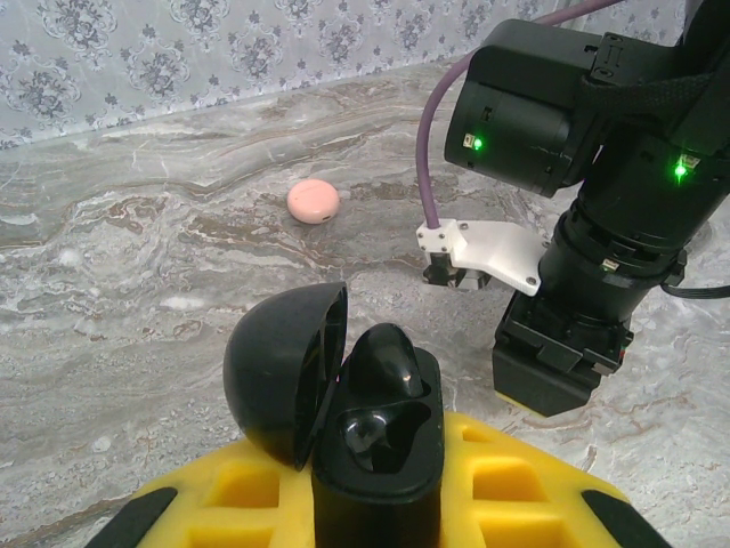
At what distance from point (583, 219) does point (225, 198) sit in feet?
1.08

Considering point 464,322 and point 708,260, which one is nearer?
point 464,322

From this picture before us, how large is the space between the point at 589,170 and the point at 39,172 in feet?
1.58

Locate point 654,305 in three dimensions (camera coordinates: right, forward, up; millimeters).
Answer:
(257, 402, -28)

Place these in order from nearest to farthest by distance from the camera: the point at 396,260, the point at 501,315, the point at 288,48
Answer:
the point at 501,315, the point at 396,260, the point at 288,48

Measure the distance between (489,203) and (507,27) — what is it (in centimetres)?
27.6

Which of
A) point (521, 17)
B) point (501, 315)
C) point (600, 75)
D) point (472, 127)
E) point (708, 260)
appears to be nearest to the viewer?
point (600, 75)

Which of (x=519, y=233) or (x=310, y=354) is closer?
(x=310, y=354)

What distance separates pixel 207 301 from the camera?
0.36 metres

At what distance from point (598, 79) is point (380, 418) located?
6.83 inches

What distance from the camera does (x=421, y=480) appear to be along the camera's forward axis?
0.198 ft

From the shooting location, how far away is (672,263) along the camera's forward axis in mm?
224

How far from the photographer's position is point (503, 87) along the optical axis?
202mm

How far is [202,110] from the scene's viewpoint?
1.717ft

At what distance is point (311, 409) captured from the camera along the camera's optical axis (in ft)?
0.23

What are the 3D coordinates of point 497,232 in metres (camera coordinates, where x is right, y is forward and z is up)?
(0.082, 0.288, 0.027)

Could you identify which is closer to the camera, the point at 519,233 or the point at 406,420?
the point at 406,420

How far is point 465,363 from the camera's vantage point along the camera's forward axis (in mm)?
347

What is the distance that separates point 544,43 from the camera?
19.3 cm

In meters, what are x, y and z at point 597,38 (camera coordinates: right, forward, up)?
(0.101, 0.198, 0.106)

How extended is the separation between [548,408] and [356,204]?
26.0cm

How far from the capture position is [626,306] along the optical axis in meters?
0.24

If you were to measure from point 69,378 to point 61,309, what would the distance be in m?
0.06
